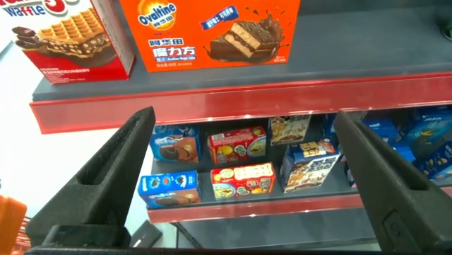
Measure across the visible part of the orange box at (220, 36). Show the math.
Actual size: about 17.8 cm
Endpoints: (133, 36), (292, 36)
Size in the image = 292 - 133 = 159 px
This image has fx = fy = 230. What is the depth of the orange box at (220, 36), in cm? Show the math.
Distance = focal length * actual size / size in the image = 230 * 17.8 / 159 = 25.7 cm
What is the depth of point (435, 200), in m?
0.074
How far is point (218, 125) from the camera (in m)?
0.661
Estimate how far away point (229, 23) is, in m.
0.249
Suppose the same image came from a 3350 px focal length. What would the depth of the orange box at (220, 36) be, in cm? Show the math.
Distance = focal length * actual size / size in the image = 3350 * 17.8 / 159 = 375.0 cm
